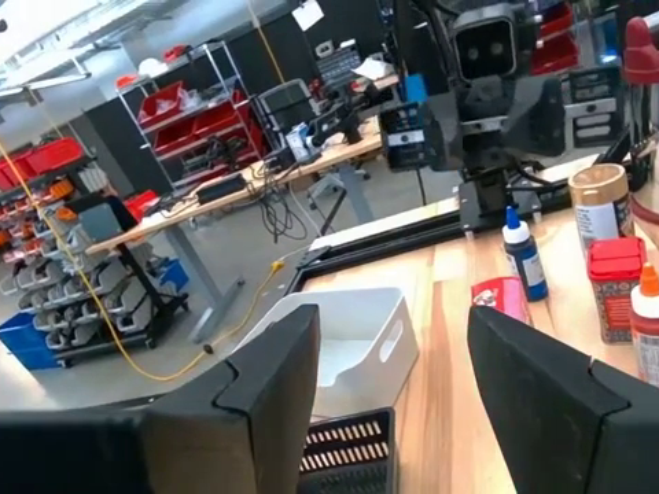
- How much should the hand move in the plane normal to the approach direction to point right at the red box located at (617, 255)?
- right 9.0 inches, down 3.5 inches
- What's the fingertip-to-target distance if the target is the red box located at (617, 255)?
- 14.9 inches
